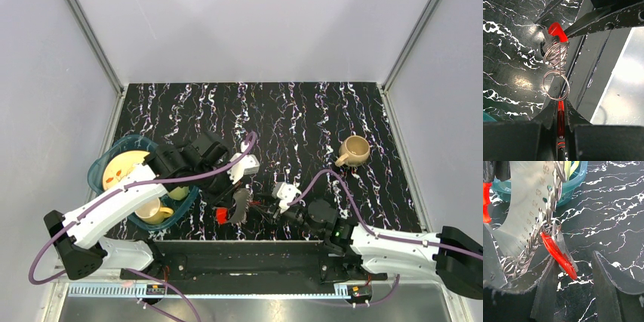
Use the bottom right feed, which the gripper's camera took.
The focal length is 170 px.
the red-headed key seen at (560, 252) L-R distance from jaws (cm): left by 1
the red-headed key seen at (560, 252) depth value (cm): 13
